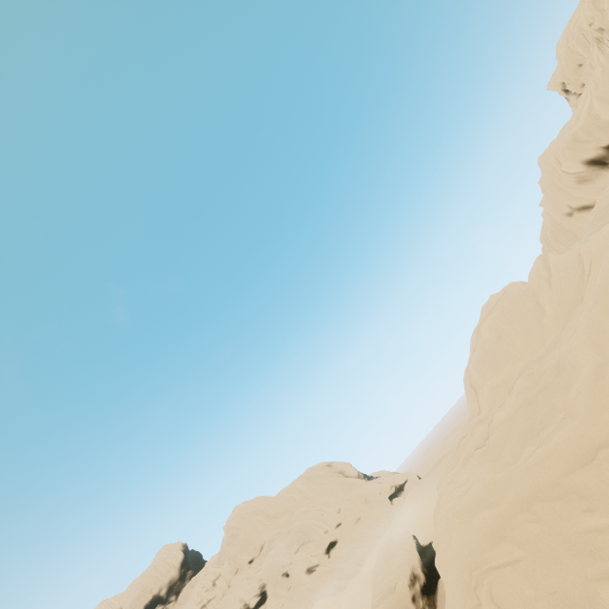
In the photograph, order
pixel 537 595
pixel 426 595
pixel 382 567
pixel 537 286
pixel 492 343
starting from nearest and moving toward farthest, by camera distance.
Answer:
pixel 537 595, pixel 537 286, pixel 492 343, pixel 426 595, pixel 382 567

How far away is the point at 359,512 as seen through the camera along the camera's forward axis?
58156 mm

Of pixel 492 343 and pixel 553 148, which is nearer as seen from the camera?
pixel 492 343

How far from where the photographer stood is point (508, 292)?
1820cm

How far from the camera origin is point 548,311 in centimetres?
1606

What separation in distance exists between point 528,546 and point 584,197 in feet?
90.1

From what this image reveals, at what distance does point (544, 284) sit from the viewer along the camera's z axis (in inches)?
640

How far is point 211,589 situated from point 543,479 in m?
75.0

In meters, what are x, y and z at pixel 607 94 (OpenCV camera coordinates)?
(21.49, -14.88, 21.59)

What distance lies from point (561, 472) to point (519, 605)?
495cm

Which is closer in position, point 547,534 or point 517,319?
point 547,534

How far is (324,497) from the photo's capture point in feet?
211

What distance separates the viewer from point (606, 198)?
21016 millimetres

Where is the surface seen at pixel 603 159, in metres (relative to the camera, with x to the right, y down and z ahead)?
(23.23, -11.27, 23.64)

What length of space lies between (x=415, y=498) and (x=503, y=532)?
46.3m

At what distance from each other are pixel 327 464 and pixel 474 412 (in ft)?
220

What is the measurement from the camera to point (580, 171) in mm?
24703

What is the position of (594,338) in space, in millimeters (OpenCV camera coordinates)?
(12036, 1403, 12648)

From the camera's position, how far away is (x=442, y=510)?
16.1 metres

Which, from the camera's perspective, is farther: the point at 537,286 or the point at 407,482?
the point at 407,482

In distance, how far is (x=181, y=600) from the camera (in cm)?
6656

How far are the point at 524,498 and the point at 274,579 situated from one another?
63545 millimetres

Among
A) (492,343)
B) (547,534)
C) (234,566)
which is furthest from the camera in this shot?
(234,566)
